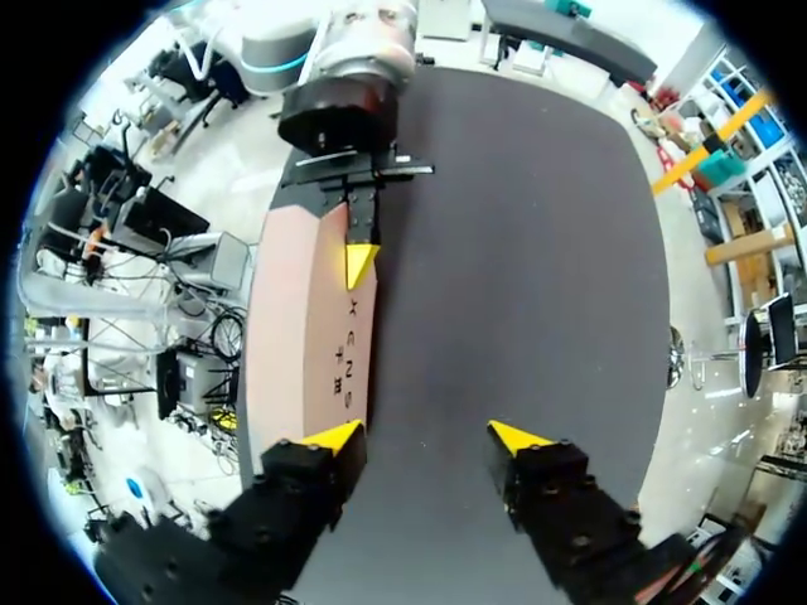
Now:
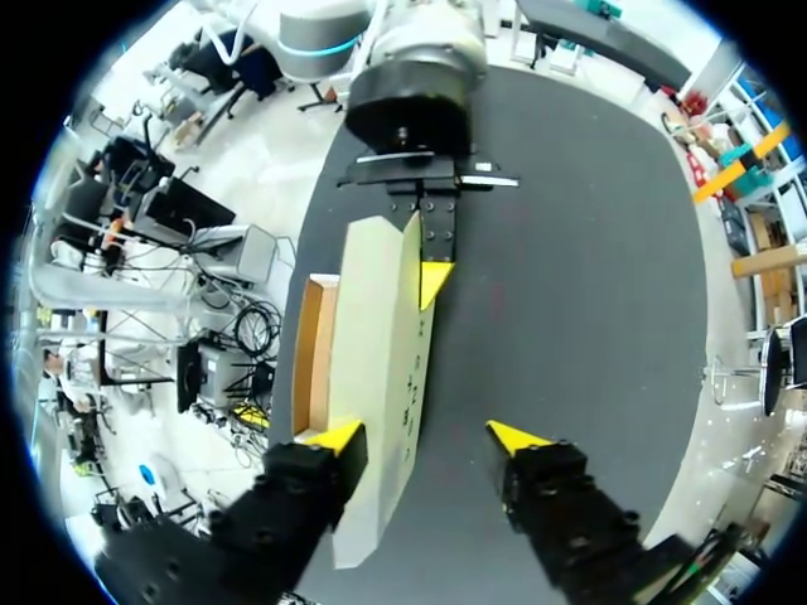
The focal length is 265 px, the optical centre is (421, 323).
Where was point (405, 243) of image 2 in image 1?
[323, 227]
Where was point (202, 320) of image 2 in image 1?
[179, 328]
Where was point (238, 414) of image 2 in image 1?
[217, 420]
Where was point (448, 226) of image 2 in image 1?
[368, 213]
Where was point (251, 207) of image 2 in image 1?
[224, 215]
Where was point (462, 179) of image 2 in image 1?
[381, 172]
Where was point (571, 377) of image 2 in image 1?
[519, 358]
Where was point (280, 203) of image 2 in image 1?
[252, 211]
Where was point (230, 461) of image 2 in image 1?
[213, 470]
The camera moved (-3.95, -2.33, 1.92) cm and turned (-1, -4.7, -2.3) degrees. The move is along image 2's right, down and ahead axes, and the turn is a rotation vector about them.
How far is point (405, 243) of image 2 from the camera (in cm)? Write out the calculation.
In image 1: (323, 227)
Lens distortion: too large to triangulate
Estimated depth ≈ 14.1 cm
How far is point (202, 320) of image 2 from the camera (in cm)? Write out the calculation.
In image 1: (179, 328)
Lens distortion: too large to triangulate
Estimated depth ≈ 87.2 cm
